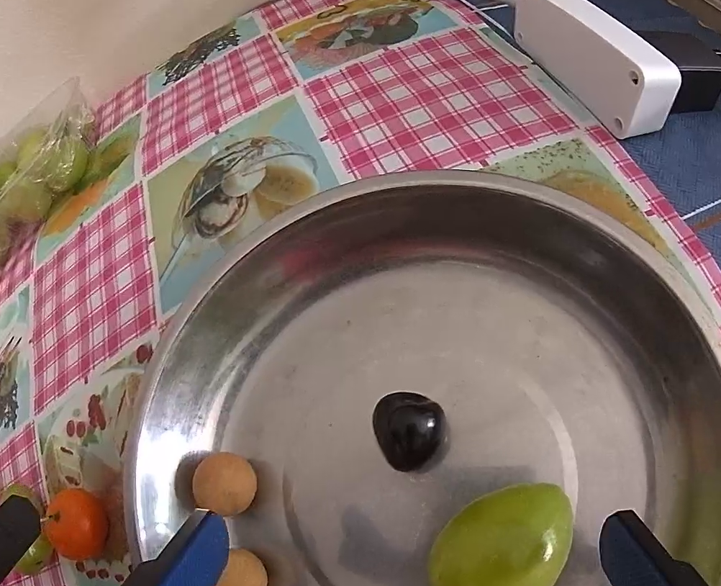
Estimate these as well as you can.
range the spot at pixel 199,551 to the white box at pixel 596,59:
26.3 cm
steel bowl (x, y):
687,340
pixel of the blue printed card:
not in view
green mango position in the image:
500,552
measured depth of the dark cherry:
13.8 cm
